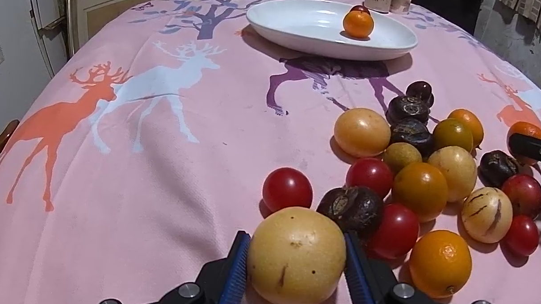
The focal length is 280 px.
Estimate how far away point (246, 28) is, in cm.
37.9
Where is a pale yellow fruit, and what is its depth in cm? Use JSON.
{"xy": [297, 263], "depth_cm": 9.6}
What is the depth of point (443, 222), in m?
0.17
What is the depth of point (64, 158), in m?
0.17
